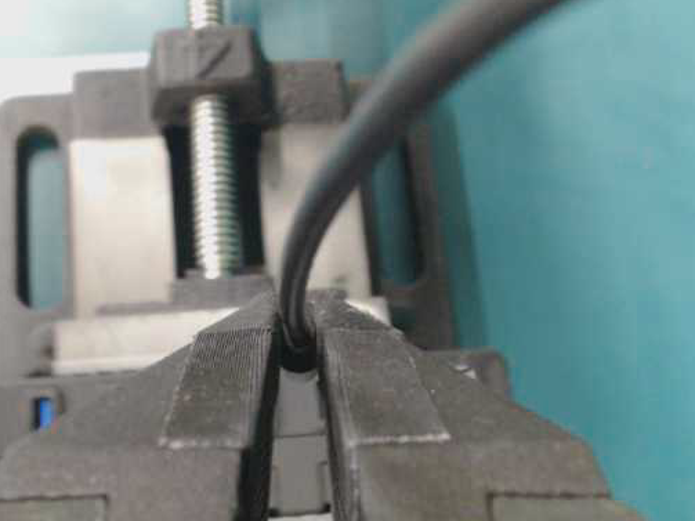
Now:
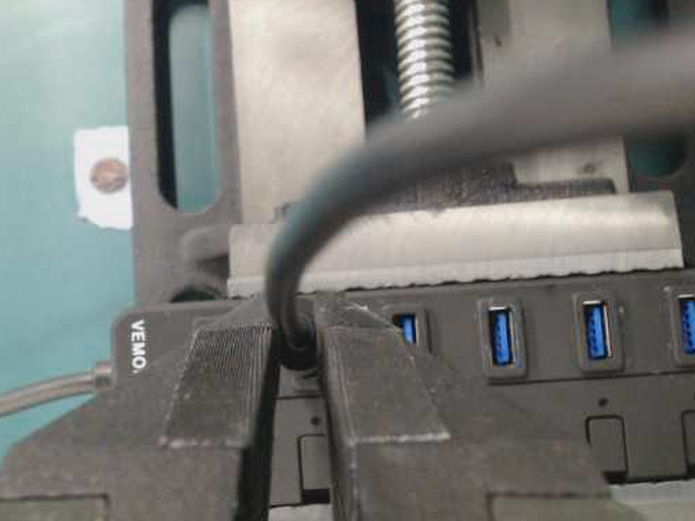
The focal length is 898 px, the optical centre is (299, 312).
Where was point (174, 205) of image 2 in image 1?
[28, 305]
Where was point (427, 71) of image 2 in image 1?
[216, 208]
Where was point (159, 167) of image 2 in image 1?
[16, 276]
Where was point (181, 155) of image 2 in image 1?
[36, 266]
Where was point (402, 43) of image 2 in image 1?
[199, 187]
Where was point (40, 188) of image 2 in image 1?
out of view
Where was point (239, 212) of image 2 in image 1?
[75, 311]
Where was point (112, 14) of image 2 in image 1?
out of view
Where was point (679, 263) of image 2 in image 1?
hidden
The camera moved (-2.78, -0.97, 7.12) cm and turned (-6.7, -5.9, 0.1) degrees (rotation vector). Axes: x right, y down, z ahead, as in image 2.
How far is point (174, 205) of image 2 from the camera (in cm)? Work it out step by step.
Same point in image 1: (28, 305)
Lens distortion: small
Without the rotation = (28, 305) rotated by (6.7, 5.9, -0.1) degrees = (125, 201)
Disparity in x = 125 - 174 = -49 px
Pixels from centre = 125 - 299 = -174 px
Depth = (focal length * move right - pixels from centre * move ahead) / disparity = (898 * (-2.78) - (-174) * 7.12) / (-49) = (-2496.44 - (-1238.88)) / (-49) = -1257.56 / (-49) = 25.7 cm
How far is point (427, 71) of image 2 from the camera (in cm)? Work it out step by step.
Same point in image 1: (216, 208)
Lens distortion: small
Without the rotation = (216, 208) rotated by (6.7, 5.9, -0.1) degrees = (308, 100)
Disparity in x = 308 - 427 = -119 px
Pixels from centre = 308 - 299 = 9 px
Depth = (focal length * move right - pixels from centre * move ahead) / disparity = (898 * (-2.78) - 9 * 7.12) / (-119) = (-2496.44 - 64.08) / (-119) = -2560.52 / (-119) = 21.5 cm
